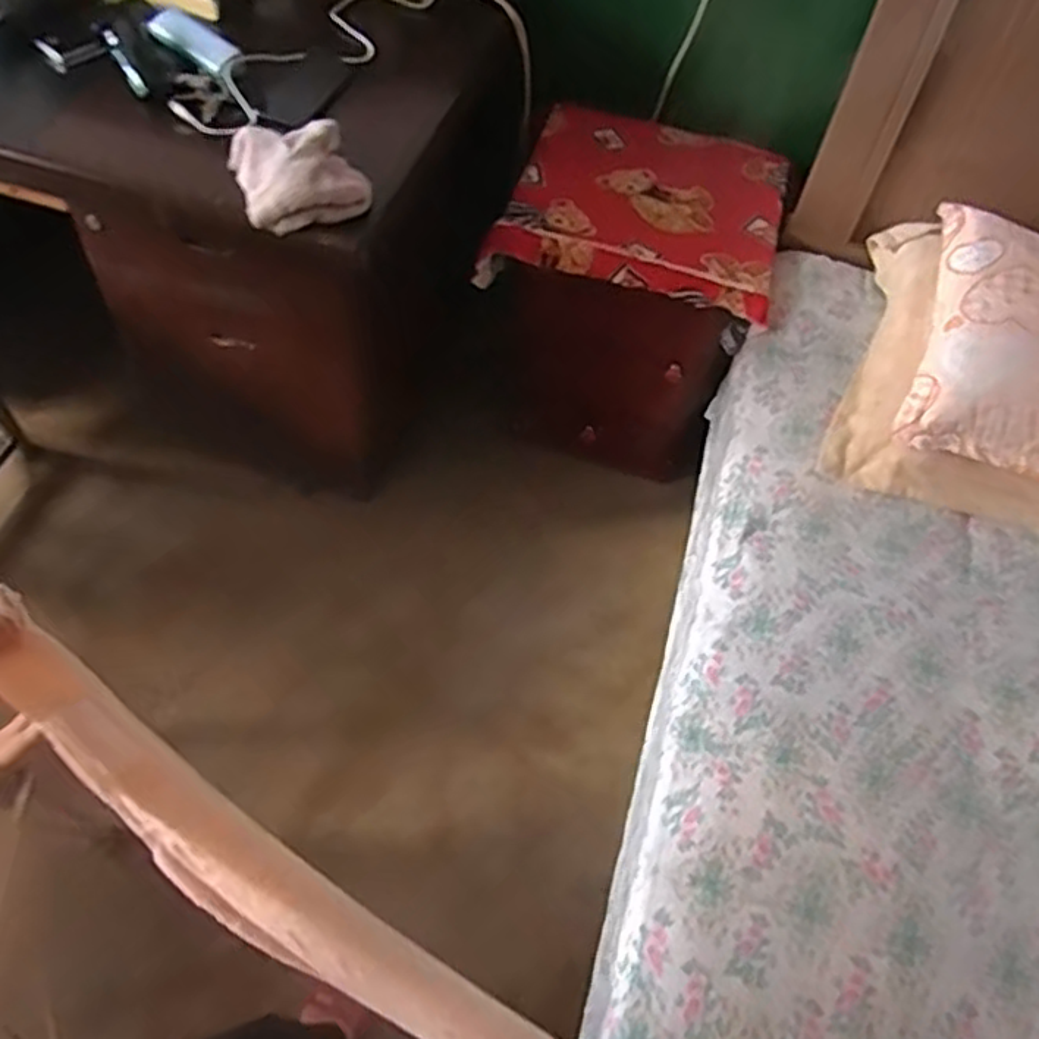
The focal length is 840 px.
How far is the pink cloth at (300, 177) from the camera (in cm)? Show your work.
Opposite edges: (235, 182), (371, 183)
True size ≈ 15.6 cm
Size in pixels = √((371 - 235)² + (183 - 182)²) = 136 px
Distance from the camera = focal length × true size / size in pixels = 840 × 15.6 / 136 = 96.4 cm
